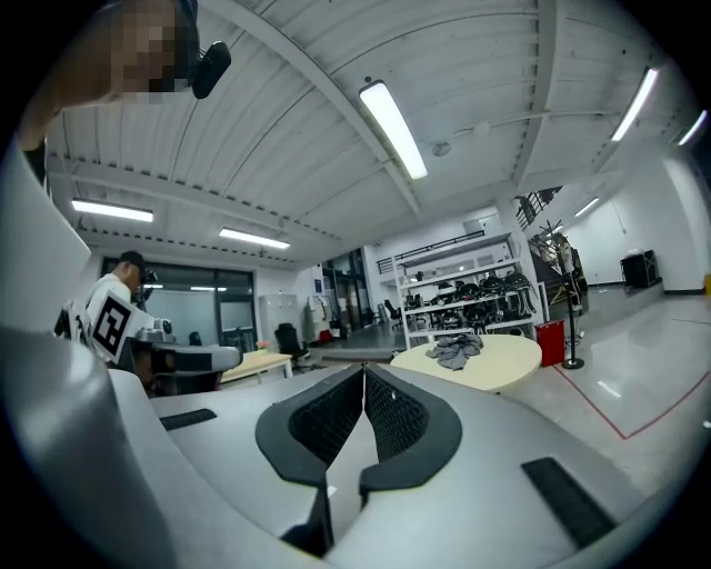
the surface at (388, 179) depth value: 214.9 cm.
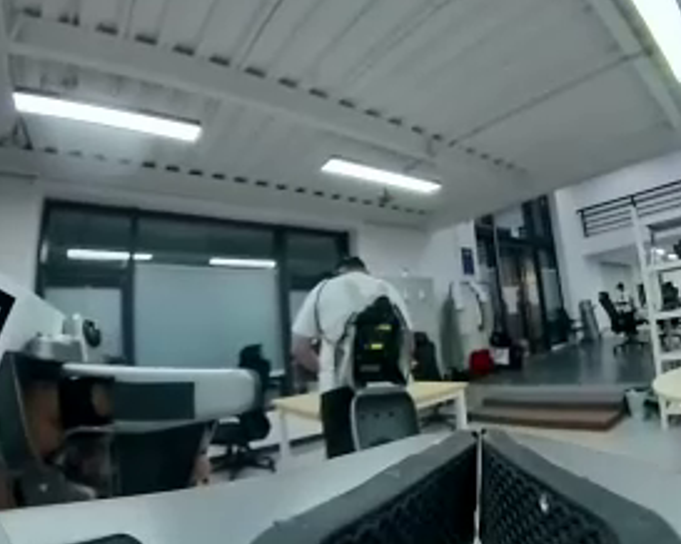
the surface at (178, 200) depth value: 433.1 cm.
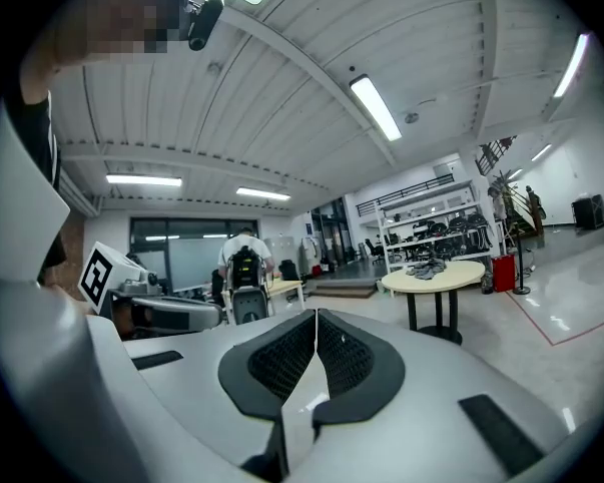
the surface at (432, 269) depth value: 112.8 cm.
